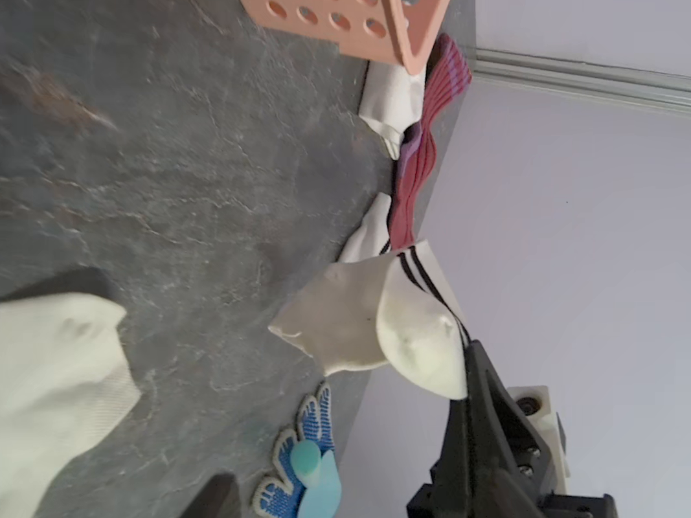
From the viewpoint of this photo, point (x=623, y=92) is 63.5 centimetres away.
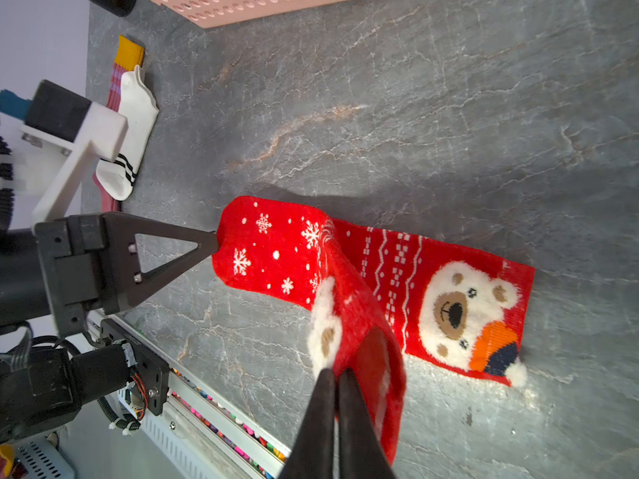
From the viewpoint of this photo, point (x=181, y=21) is 34.1 centimetres away.
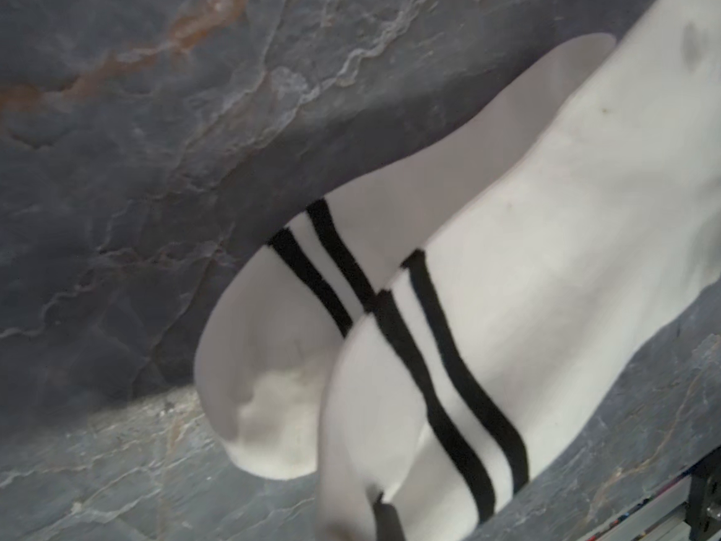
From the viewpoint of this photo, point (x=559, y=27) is 15.1 centimetres away.
